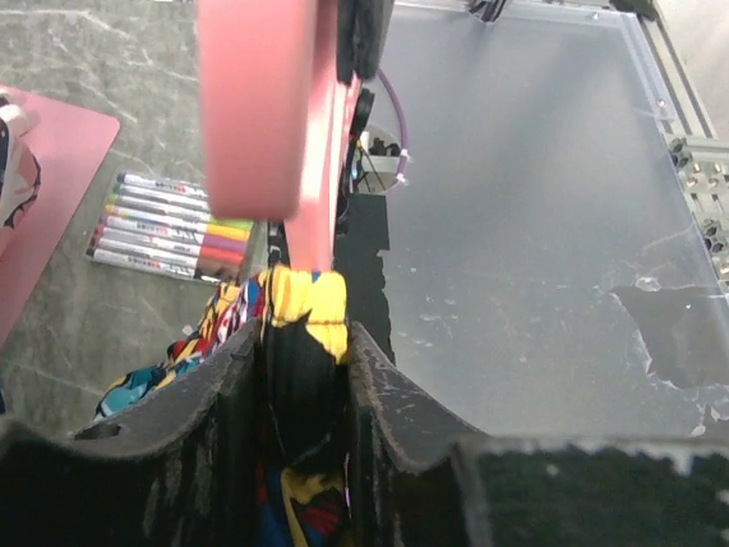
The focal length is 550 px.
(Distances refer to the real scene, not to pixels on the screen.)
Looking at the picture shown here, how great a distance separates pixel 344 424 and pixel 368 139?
518 millimetres

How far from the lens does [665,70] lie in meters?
0.781

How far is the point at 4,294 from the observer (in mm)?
466

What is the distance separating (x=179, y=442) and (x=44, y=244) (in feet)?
1.676

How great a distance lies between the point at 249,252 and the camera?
53.0 centimetres

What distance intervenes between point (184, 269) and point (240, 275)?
0.171ft

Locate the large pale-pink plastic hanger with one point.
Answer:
(253,84)

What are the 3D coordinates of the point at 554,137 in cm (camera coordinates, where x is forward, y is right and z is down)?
(68.5, 23.1, -16.6)

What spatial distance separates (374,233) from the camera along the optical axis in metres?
0.570

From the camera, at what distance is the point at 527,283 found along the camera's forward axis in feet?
1.914

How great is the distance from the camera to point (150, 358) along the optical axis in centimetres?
47.2

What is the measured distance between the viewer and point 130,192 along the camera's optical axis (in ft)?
1.718

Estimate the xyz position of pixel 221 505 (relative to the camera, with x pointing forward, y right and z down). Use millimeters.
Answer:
(88, -23, 37)

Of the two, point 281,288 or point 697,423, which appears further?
point 697,423

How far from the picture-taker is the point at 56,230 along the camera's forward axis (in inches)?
19.73

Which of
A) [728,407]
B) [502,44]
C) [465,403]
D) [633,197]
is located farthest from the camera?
[502,44]

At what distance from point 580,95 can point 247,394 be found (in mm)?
733

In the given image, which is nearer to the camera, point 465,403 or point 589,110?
point 465,403
